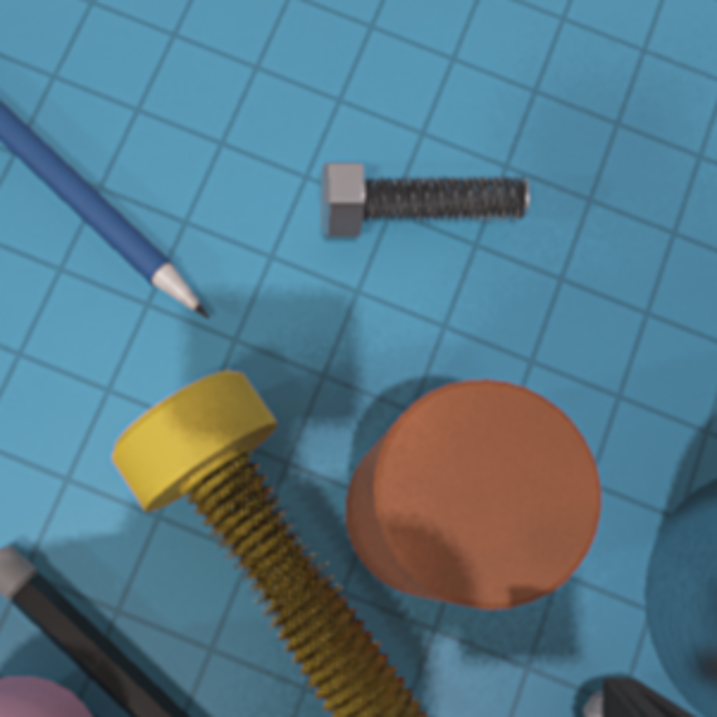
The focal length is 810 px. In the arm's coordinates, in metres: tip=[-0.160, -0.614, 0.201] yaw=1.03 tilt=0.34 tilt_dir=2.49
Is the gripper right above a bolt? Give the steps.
Bolt: pixel (284, 572)
Spot straight below the gripper: (280, 639)
Offset right in the image ~ 0.001 m
Offset up in the image ~ 0.017 m
Image right, in the arm's axes = (cos(yaw), sin(yaw)) = (cos(1.03), sin(1.03)) = (0.515, 0.857)
Image up, in the arm's axes = (-sin(yaw), cos(yaw)) = (-0.857, 0.515)
Move = offset right * image right + offset up * image up = 0.001 * (0.515, 0.857) + 0.017 * (-0.857, 0.515) = (-0.014, 0.010) m
Goal = tip + move = (-0.160, -0.614) + (-0.014, 0.010) = (-0.174, -0.604) m
Length of the move = sqrt((-0.014)**2 + 0.010**2) = 0.017 m
Lined up (within 0.02 m)? 0.017 < 0.02, so yes
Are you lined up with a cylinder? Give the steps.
Cylinder: pixel (477, 499)
Spot straight below the gripper: (280, 639)
Offset right in the image ~ 0.037 m
Offset up in the image ~ 0.032 m
Image right, in the arm's axes = (cos(yaw), sin(yaw)) = (cos(1.03), sin(1.03)) = (0.515, 0.857)
Image up, in the arm's axes = (-sin(yaw), cos(yaw)) = (-0.857, 0.515)
Move = offset right * image right + offset up * image up = 0.037 * (0.515, 0.857) + 0.032 * (-0.857, 0.515) = (-0.008, 0.048) m
Goal = tip + move = (-0.160, -0.614) + (-0.008, 0.048) = (-0.168, -0.566) m
Length of the move = sqrt((-0.008)**2 + 0.048**2) = 0.049 m
Lined up (within 0.02 m)? 0.049 >= 0.02, so no
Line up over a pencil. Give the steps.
Pencil: pixel (141, 699)
Spot straight below the gripper: (280, 639)
Offset right in the image ~ -0.033 m
Offset up in the image ~ -0.013 m
Image right, in the arm's axes = (cos(yaw), sin(yaw)) = (cos(1.03), sin(1.03)) = (0.515, 0.857)
Image up, in the arm's axes = (-sin(yaw), cos(yaw)) = (-0.857, 0.515)
Move = offset right * image right + offset up * image up = -0.033 * (0.515, 0.857) + (-0.013) * (-0.857, 0.515) = (-0.006, -0.035) m
Goal = tip + move = (-0.160, -0.614) + (-0.006, -0.035) = (-0.166, -0.649) m
Length of the move = sqrt((-0.006)**2 + (-0.035)**2) = 0.036 m
Lined up before the move (within 0.02 m)? 0.036 >= 0.02, so no
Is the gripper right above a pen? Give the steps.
Pen: pixel (58, 175)
Spot straight below the gripper: (280, 639)
Offset right in the image ~ -0.059 m
Offset up in the image ~ 0.122 m
Image right, in the arm's axes = (cos(yaw), sin(yaw)) = (cos(1.03), sin(1.03)) = (0.515, 0.857)
Image up, in the arm's axes = (-sin(yaw), cos(yaw)) = (-0.857, 0.515)
Move = offset right * image right + offset up * image up = -0.059 * (0.515, 0.857) + 0.122 * (-0.857, 0.515) = (-0.135, 0.012) m
Goal = tip + move = (-0.160, -0.614) + (-0.135, 0.012) = (-0.295, -0.602) m
Length of the move = sqrt((-0.135)**2 + 0.012**2) = 0.136 m
Lined up (within 0.02 m)? 0.136 >= 0.02, so no
